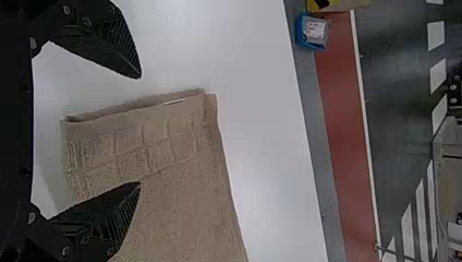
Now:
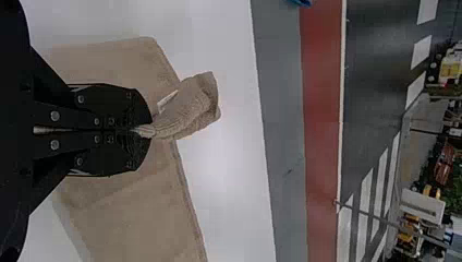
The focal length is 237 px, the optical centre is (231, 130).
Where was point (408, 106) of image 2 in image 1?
[435, 131]
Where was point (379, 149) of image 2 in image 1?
[414, 179]
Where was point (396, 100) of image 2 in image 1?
[421, 126]
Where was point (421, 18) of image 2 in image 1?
[431, 44]
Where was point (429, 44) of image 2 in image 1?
[445, 67]
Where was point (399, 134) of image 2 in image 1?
[432, 163]
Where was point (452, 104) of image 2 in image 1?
out of view
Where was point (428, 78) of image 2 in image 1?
[450, 100]
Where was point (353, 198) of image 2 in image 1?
[395, 241]
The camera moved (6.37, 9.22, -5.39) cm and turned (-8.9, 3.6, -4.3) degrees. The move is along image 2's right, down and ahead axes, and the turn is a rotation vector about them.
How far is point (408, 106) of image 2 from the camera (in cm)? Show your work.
Match in image 1: (435, 131)
Lens distortion: small
Corrected for the turn = (435, 131) rotated by (8.9, -3.6, 4.3) degrees = (412, 109)
Shift in x = 412 - 408 = 4 px, too small to triangulate
Estimated depth: about 571.7 cm
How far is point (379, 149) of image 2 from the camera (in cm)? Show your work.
Match in image 1: (414, 179)
Lens distortion: small
Corrected for the turn = (414, 179) rotated by (8.9, -3.6, 4.3) degrees = (385, 152)
Shift in x = 385 - 379 = 6 px, too small to triangulate
Estimated depth: about 449.6 cm
